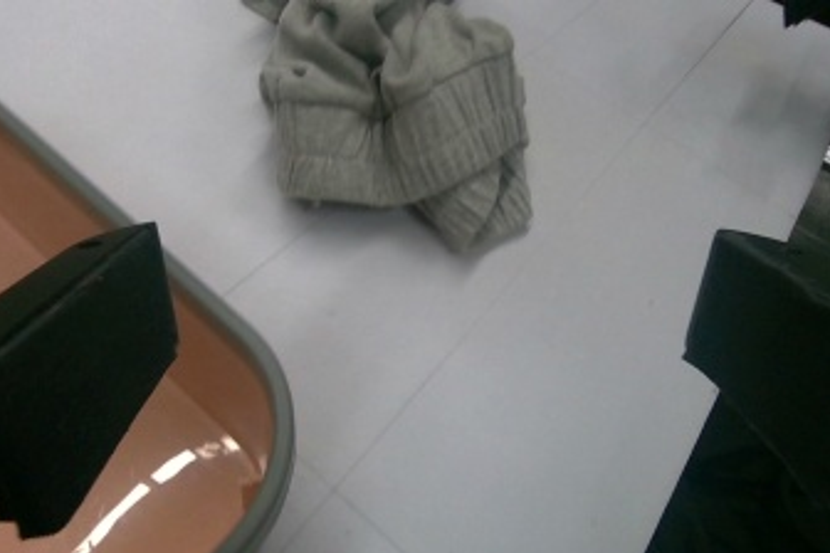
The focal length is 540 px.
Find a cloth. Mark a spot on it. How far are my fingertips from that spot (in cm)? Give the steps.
Where the fingertips would meet: at (419, 273), depth ≈ 10.8 cm
Cloth: at (394, 92), depth ≈ 22.7 cm
Forward = object depth - fingertip depth = 22.7 - 10.8 = 11.9 cm
Right of the fingertips ≈ -0.5 cm
Down from the fingertips ≈ -8.2 cm
Distance = √(forward² + right² + down²) = √(11.9² + (-0.5)² + (-8.2)²) = 14.5 cm
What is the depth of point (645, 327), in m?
0.266
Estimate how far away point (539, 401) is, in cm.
23.6
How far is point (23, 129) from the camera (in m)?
0.158
